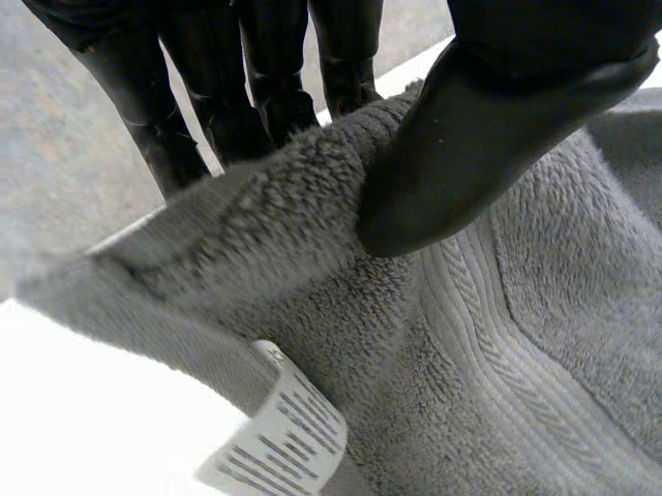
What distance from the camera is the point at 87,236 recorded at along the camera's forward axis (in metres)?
0.617

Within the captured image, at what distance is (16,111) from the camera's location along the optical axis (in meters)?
0.521

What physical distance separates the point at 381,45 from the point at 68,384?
703 mm

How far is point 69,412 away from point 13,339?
0.221 meters

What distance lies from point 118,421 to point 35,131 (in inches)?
17.21

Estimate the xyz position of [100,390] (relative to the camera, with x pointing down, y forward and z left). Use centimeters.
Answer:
(12.0, 34.7, 19.9)

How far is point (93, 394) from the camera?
34.7cm

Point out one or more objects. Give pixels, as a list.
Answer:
- white label [284, 435]

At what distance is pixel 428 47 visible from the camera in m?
0.790

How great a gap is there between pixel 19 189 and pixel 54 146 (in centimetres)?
7.7

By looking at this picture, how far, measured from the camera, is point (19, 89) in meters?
0.514

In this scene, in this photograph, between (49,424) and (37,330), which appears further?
(37,330)

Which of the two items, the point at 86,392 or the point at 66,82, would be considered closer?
the point at 86,392

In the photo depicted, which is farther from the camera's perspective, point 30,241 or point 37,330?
point 30,241

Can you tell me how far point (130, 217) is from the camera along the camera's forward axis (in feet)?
2.094

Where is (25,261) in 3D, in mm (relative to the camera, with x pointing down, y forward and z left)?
(15, 589, 449)

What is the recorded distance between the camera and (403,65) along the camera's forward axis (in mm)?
759

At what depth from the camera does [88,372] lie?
0.374 m
